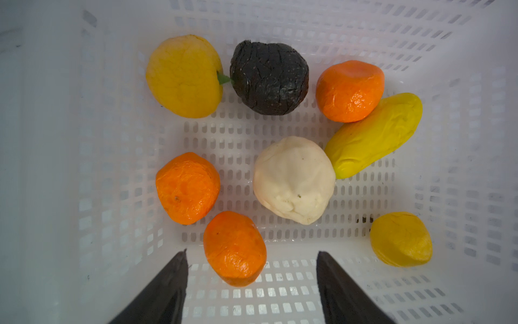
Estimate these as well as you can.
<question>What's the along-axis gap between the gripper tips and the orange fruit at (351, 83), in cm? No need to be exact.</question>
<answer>11</answer>
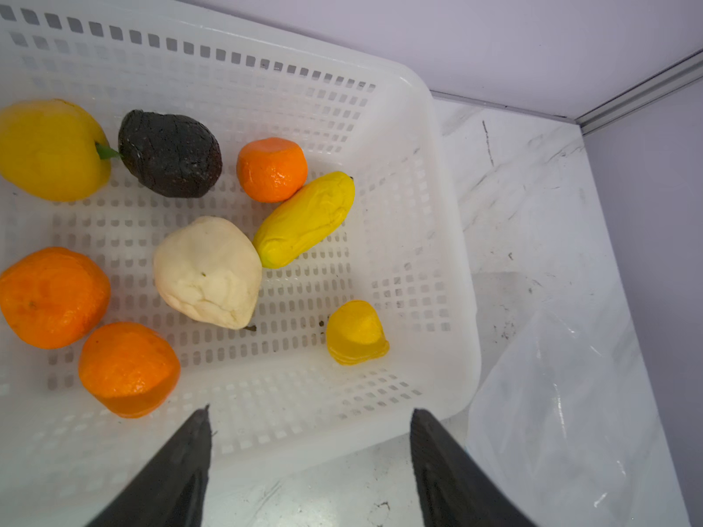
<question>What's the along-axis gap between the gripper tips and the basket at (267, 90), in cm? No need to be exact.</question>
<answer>21</answer>
